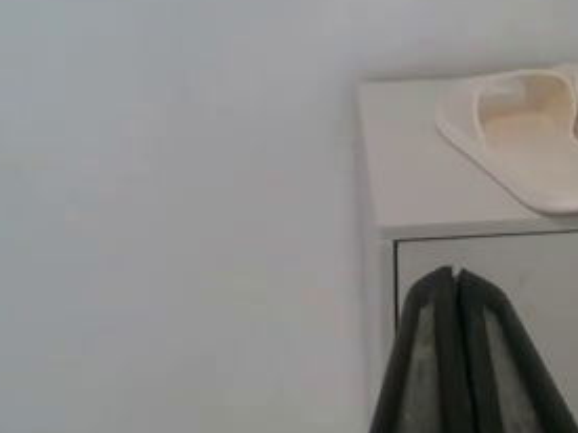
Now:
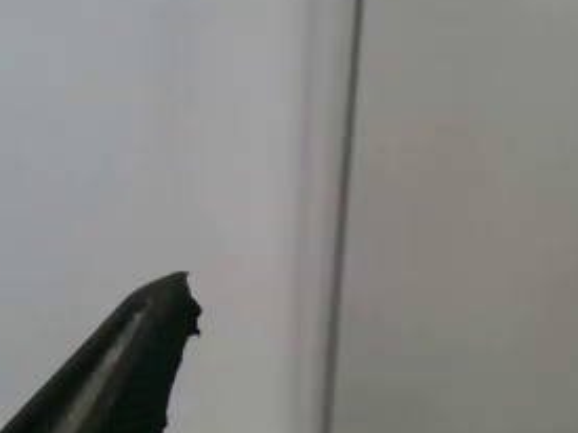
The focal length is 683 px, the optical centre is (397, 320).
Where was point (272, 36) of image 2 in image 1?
[333, 259]
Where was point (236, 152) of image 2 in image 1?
[311, 339]
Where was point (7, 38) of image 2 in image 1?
[131, 287]
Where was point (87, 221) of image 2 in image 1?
[200, 396]
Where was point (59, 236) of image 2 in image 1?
[180, 408]
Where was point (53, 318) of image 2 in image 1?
out of view
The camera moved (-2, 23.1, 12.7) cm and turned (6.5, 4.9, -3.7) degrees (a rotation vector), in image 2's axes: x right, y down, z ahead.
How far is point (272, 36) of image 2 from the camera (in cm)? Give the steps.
In image 1: (333, 259)
Lens distortion: small
Corrected for the turn = (333, 259) rotated by (-6.5, -4.9, 3.7) degrees = (275, 330)
Parallax in y = 330 − 36 = 294 px
Pixels from centre = 330 − 320 = 10 px
Depth = (focal length × move down − pixels from centre × move ahead) ÷ parallax = (683 × 23.1 − 10 × 12.7) ÷ 294 = (15777.3 − 127) ÷ 294 = 15650.3 ÷ 294 = 53.2 cm
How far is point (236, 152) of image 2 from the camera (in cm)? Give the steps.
In image 1: (311, 339)
Lens distortion: small
Corrected for the turn = (311, 339) rotated by (-6.5, -4.9, 3.7) degrees = (246, 410)
Parallax in y = 410 − 152 = 258 px
Pixels from centre = 410 − 320 = 90 px
Depth = (focal length × move down − pixels from centre × move ahead) ÷ parallax = (683 × 23.1 − 90 × 12.7) ÷ 258 = (15777.3 − 1143) ÷ 258 = 14634.3 ÷ 258 = 56.7 cm
